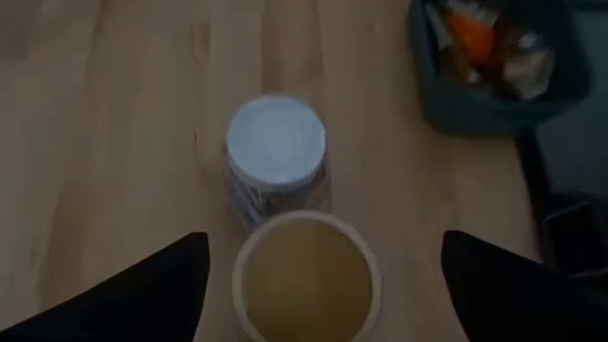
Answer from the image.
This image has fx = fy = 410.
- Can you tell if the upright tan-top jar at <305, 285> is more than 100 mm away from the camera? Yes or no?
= Yes
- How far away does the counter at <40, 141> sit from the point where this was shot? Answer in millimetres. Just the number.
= 280
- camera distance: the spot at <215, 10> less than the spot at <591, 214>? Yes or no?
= No
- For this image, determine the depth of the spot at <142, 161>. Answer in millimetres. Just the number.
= 283
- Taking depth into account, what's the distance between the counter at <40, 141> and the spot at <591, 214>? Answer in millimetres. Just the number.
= 369
